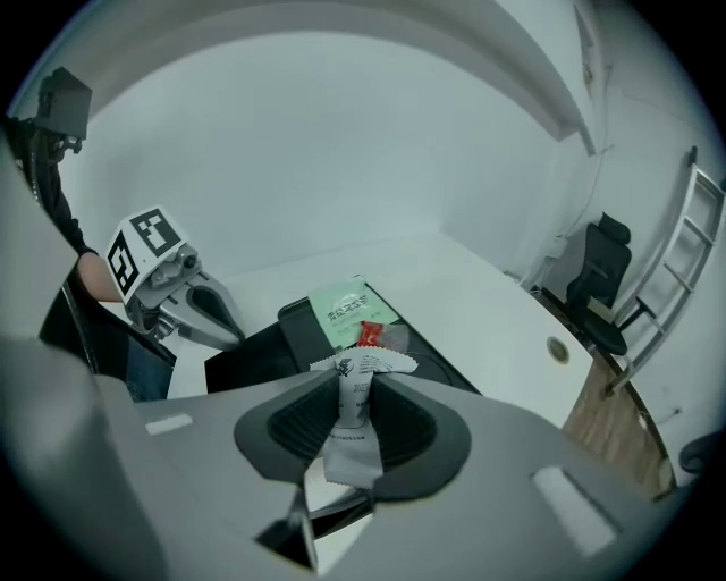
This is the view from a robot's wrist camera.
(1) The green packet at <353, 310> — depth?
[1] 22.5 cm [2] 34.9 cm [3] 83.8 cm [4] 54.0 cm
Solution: [1]
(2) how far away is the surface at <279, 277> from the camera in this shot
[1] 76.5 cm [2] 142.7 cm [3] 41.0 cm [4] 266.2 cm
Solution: [3]
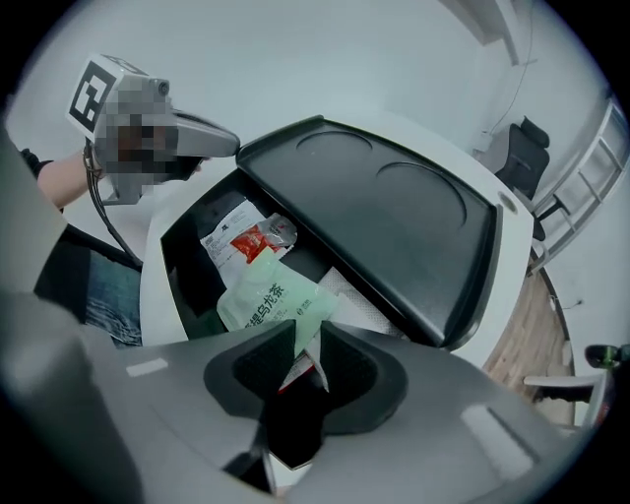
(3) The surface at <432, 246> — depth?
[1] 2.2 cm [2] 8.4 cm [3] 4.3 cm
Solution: [2]
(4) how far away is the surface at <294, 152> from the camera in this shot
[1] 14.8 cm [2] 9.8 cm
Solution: [1]
